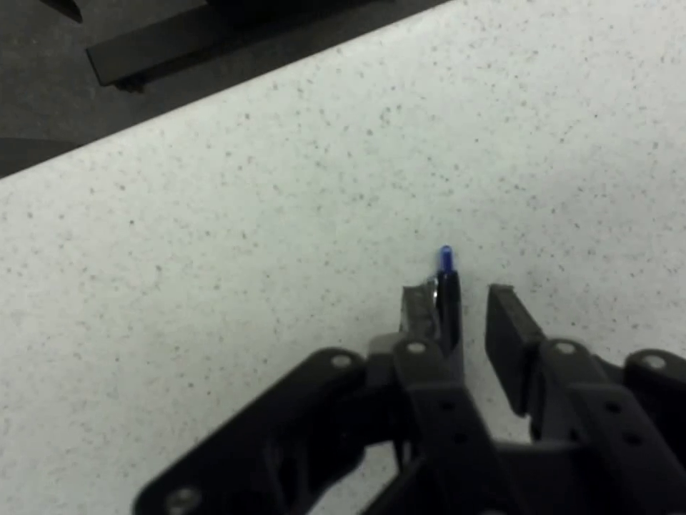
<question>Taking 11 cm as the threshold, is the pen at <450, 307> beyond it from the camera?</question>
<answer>yep</answer>
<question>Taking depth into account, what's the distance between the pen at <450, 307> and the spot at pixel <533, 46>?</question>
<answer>10.8 cm</answer>
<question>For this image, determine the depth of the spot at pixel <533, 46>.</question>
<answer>20.2 cm</answer>
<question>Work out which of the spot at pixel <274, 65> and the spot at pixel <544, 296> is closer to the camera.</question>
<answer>the spot at pixel <544, 296></answer>
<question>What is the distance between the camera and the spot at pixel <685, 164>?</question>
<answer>20.9 cm</answer>
